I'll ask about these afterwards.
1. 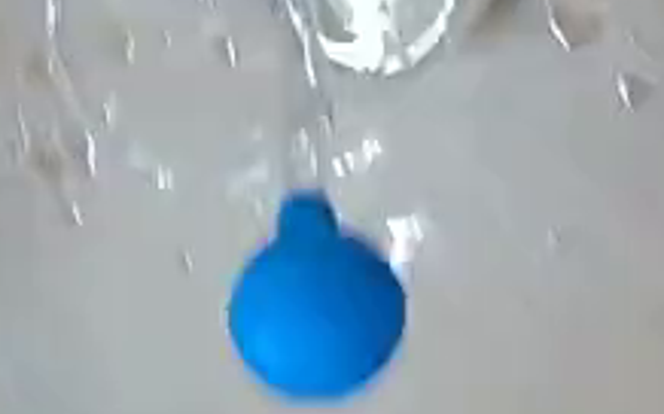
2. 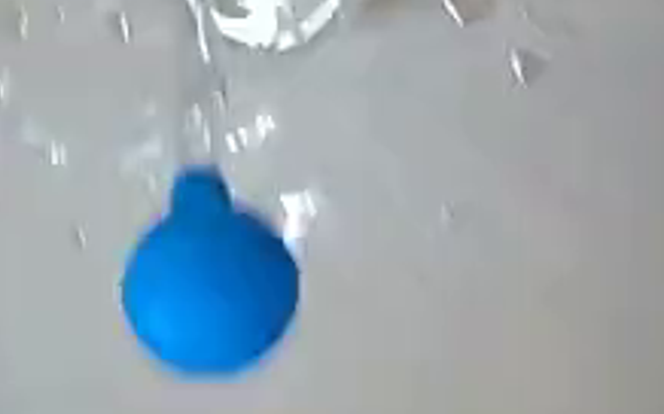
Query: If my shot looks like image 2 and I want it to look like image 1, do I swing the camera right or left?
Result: left
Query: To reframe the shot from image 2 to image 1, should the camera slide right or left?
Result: left
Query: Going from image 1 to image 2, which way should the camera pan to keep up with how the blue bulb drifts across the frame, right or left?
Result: left
